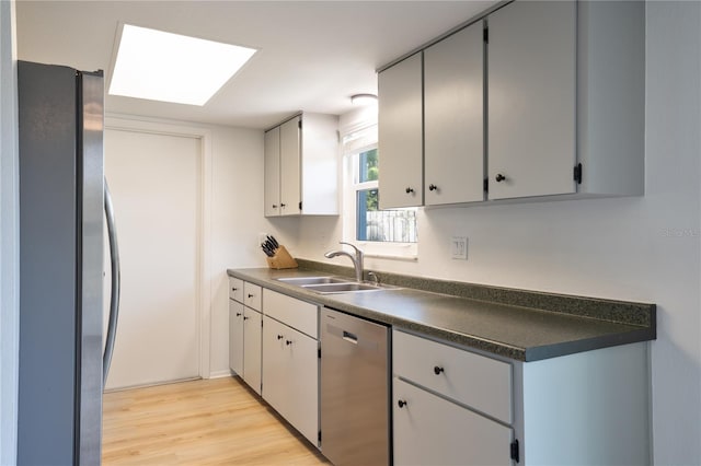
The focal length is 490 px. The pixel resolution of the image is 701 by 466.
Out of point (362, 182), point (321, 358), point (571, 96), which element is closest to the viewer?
point (571, 96)

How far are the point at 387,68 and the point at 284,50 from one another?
531 millimetres

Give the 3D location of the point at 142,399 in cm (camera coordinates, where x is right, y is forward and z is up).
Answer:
(-149, 351, -120)

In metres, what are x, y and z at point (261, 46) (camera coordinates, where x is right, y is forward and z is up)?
(-0.42, 2.30, 0.88)

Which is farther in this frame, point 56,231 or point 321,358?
point 321,358

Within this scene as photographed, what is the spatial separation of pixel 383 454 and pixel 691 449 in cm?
105

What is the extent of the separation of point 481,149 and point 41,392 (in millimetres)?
1648

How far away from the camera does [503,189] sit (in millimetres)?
1818

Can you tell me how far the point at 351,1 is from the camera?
1.85 meters

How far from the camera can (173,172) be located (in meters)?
3.96

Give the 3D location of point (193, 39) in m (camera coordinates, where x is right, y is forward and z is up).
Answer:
(-0.83, 2.56, 1.02)

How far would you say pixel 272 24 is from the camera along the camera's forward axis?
6.77 ft

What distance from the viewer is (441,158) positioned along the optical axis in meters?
2.11

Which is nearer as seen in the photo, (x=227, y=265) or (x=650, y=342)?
(x=650, y=342)

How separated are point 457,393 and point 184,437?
1.98 meters

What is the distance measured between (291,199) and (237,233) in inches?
29.3

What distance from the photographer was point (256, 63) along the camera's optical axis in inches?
100

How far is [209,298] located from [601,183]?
3.19 meters

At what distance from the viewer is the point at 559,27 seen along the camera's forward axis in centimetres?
161

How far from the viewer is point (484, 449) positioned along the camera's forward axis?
146 cm

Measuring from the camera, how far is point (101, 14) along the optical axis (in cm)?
200

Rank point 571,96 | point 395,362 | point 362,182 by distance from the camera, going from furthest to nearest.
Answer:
point 362,182, point 395,362, point 571,96

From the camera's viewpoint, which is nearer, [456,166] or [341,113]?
[456,166]
